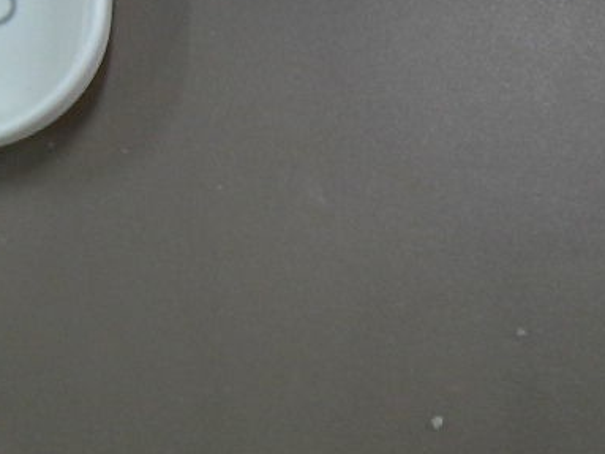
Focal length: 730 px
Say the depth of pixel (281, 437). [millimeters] 173 millimetres
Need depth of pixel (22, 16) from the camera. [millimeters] 197 millimetres
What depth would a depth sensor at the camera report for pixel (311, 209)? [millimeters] 181 millimetres
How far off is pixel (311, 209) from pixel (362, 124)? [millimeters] 25 millimetres
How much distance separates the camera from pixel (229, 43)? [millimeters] 191 millimetres
